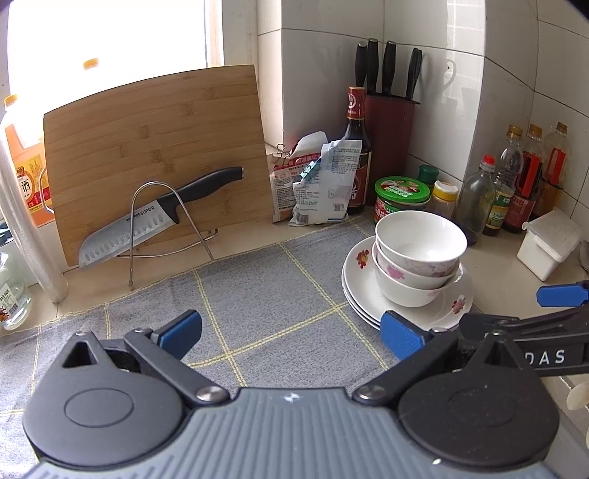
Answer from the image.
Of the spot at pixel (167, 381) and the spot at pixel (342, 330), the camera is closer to the spot at pixel (167, 381).
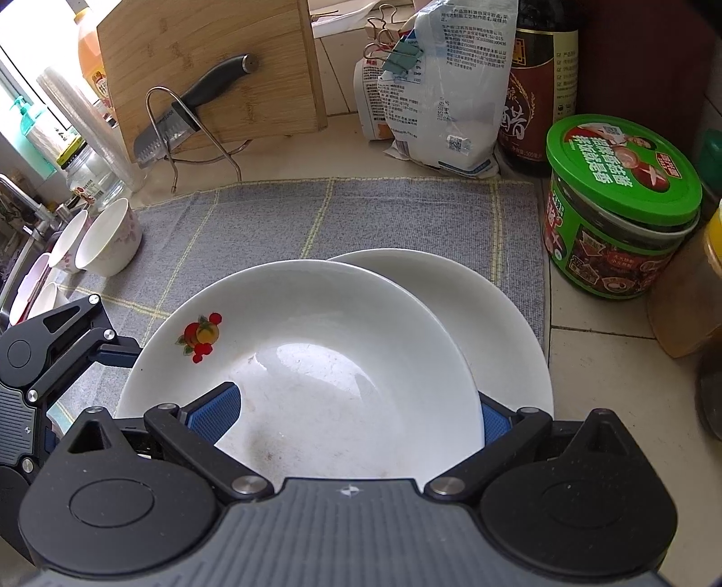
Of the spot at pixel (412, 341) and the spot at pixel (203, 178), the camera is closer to the spot at pixel (412, 341).
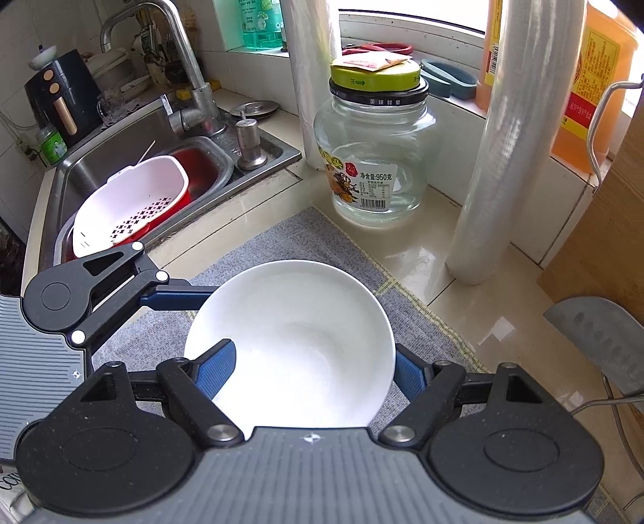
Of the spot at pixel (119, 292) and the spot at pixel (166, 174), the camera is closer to the spot at pixel (119, 292).
